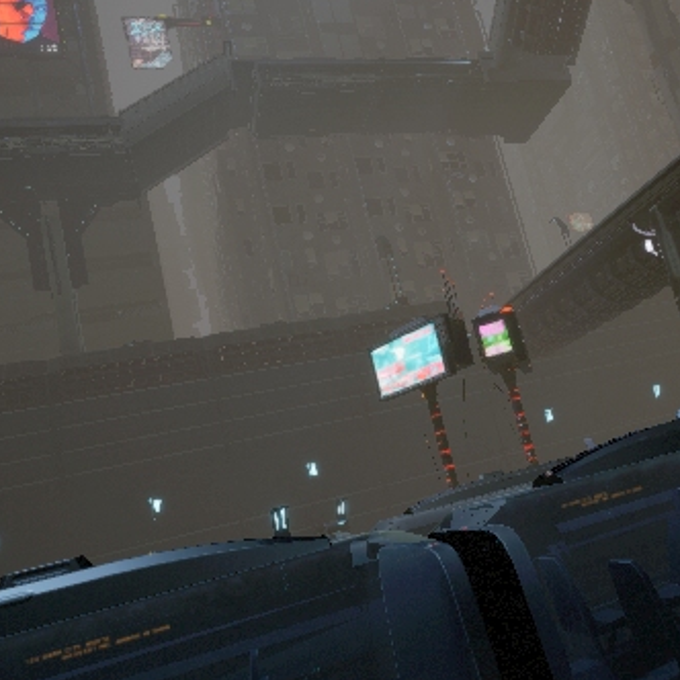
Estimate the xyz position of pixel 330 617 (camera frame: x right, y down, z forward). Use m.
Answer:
(-0.26, 11.16, 26.18)

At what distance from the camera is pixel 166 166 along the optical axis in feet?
118

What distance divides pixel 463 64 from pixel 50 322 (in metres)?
27.2

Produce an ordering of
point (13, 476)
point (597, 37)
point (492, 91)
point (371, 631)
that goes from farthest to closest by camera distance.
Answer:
point (597, 37) > point (492, 91) > point (13, 476) > point (371, 631)

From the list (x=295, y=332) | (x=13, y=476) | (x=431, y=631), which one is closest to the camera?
(x=431, y=631)

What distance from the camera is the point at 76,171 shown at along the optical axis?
3290 cm

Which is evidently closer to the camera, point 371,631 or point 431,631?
point 431,631

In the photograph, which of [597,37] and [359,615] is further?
[597,37]

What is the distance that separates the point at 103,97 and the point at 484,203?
24994 mm

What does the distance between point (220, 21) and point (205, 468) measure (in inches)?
1265

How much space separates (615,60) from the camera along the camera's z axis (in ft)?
239

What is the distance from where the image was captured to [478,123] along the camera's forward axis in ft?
133

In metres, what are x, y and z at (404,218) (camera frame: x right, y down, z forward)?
(4.48, -7.98, 43.54)

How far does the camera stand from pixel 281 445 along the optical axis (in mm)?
28085

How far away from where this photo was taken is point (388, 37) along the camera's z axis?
49.4 meters

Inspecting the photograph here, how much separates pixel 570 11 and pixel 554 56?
3.54 metres

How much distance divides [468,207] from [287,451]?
24.2 metres

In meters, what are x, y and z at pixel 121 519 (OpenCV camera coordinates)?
(-8.13, 6.94, 26.54)

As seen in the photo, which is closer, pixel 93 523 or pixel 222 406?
pixel 93 523

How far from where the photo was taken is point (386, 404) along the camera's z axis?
2934cm

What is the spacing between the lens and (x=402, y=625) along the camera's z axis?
5.37 m

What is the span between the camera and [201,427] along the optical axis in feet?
91.3

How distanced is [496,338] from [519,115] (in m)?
27.8
